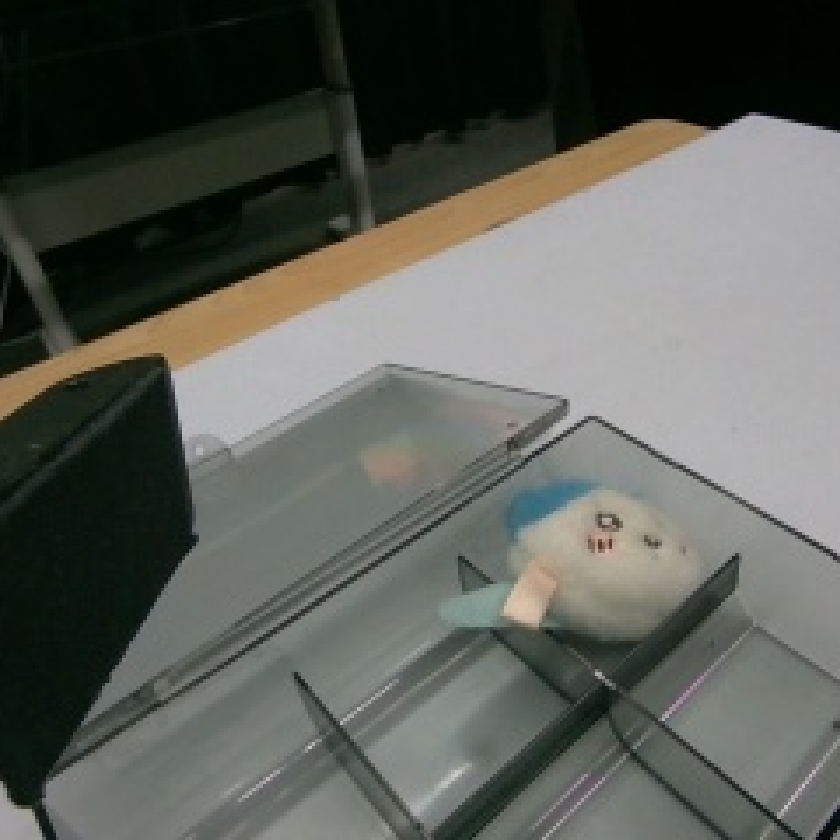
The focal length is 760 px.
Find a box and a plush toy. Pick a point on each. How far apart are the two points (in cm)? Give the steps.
Box: pixel (306, 715), depth: about 21.4 cm
Plush toy: pixel (603, 565), depth: about 20.6 cm
Offset across the image: about 9.4 cm
Depth offset = 21.4 - 20.6 = 0.8 cm
Distance = sqrt(offset across the image^2 + depth offset^2) = sqrt(9.4^2 + 0.8^2) = 9.4 cm
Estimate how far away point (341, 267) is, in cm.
49.0
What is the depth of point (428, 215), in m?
0.550
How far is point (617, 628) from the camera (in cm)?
20.7
